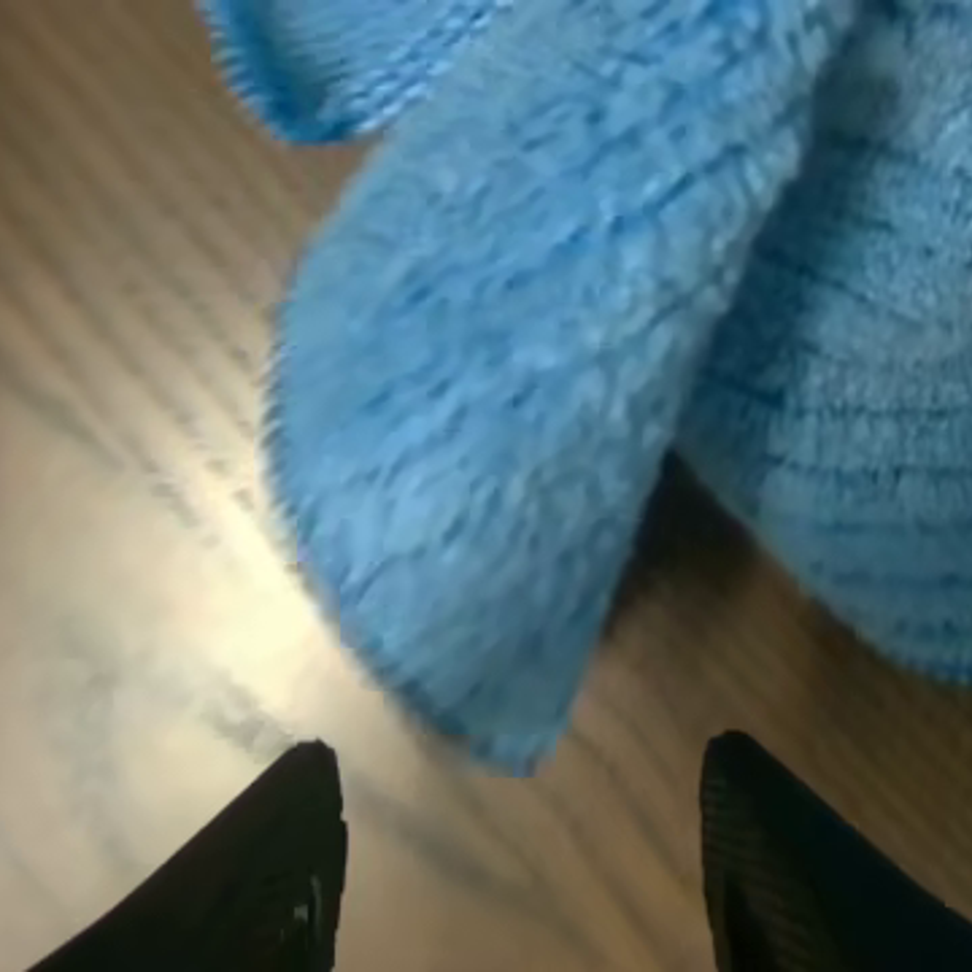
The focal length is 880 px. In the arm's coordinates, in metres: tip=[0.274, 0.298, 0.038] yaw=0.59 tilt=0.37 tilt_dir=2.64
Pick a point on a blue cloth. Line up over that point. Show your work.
Blue cloth: pixel (924, 255)
Spot straight below the gripper: (558, 669)
Gap right in the image ~ 0.050 m
Gap up in the image ~ 0.063 m
Image right, in the arm's axes = (cos(yaw), sin(yaw)) = (cos(0.59), sin(0.59)) = (0.831, 0.556)
Image up, in the arm's axes = (-sin(yaw), cos(yaw)) = (-0.556, 0.831)
Move = gap right * image right + gap up * image up = 0.050 * (0.831, 0.556) + 0.063 * (-0.556, 0.831) = (0.007, 0.080) m
Target = tip + move = (0.274, 0.298) + (0.007, 0.080) = (0.281, 0.378) m
Length of the move = sqrt(0.007**2 + 0.080**2) = 0.080 m
Already lined up (within 0.02 m)? 0.080 >= 0.02, so no
